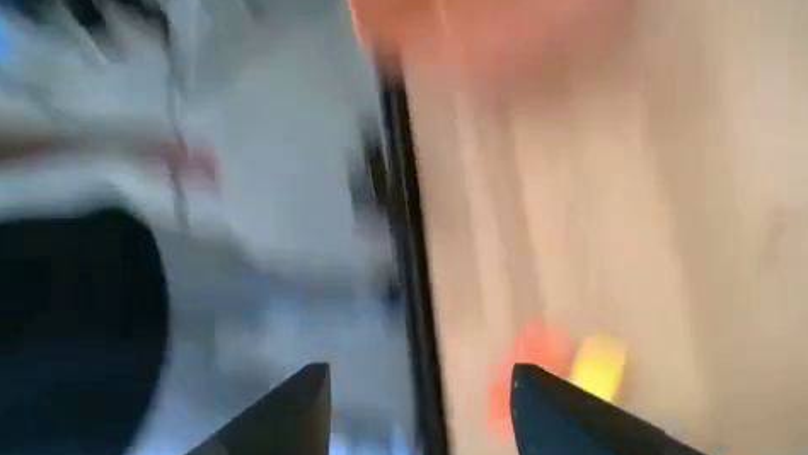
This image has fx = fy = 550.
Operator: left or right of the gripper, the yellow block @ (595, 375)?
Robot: right
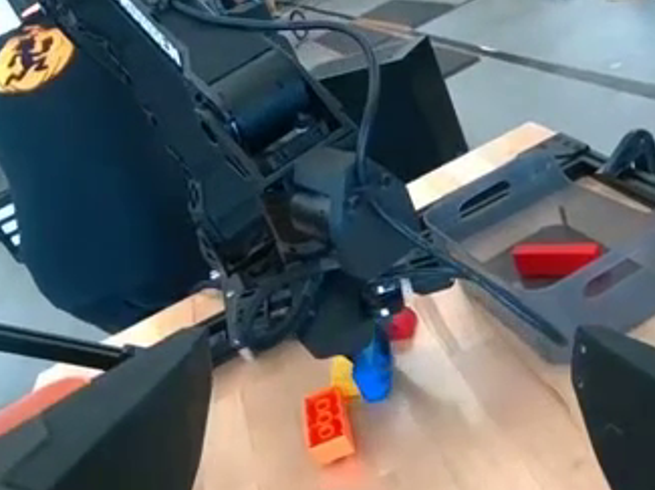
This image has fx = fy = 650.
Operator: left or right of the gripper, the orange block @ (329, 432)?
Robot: left
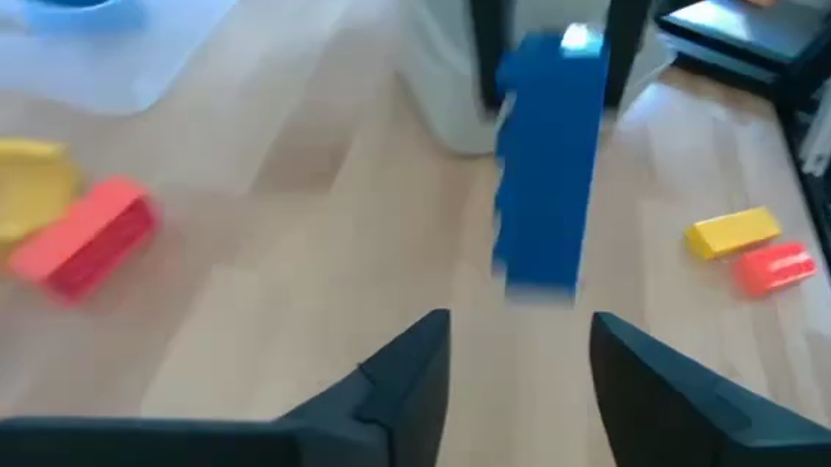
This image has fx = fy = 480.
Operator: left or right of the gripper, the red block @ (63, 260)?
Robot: left
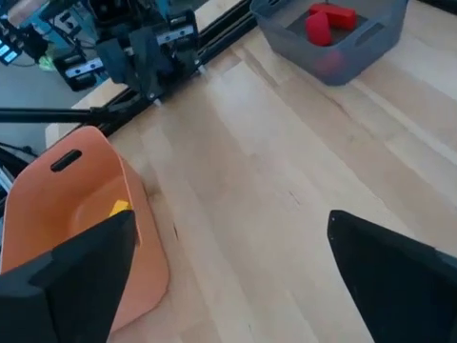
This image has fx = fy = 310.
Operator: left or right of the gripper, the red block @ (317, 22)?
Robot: right
